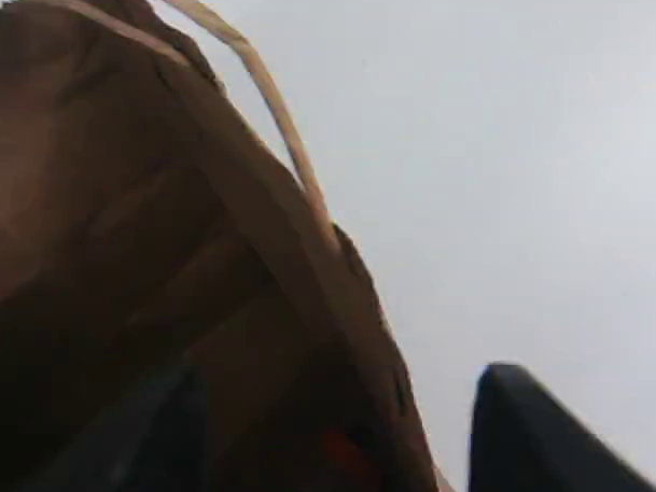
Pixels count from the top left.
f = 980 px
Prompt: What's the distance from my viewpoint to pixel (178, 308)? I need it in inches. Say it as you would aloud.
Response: seventeen inches

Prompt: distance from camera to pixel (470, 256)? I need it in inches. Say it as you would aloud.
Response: twenty inches

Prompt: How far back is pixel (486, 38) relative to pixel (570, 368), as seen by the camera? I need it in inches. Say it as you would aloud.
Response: three inches

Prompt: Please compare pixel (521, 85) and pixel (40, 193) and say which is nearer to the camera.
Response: pixel (40, 193)

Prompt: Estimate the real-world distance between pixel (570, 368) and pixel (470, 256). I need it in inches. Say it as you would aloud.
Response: three inches

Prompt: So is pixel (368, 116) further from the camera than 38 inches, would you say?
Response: no

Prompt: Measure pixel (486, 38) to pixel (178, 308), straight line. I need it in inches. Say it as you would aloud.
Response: nine inches

